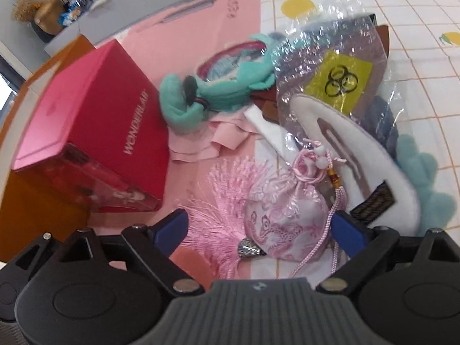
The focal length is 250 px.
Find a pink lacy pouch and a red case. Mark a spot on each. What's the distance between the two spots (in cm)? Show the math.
Pink lacy pouch: at (286, 215), depth ~ 15.7 cm
Red case: at (96, 135), depth ~ 15.3 cm
Difference across the image ~ 14.4 cm
Depth difference = 15.7 - 15.3 = 0.4 cm
Straight-line distance = sqrt(difference across the image**2 + depth difference**2) = sqrt(14.4**2 + 0.4**2) = 14.4 cm
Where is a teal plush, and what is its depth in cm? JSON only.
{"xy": [419, 167], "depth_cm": 17.1}
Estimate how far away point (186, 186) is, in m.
0.22
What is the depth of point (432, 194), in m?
0.16
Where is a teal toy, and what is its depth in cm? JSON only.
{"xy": [187, 100], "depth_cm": 23.9}
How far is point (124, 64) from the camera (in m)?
0.18
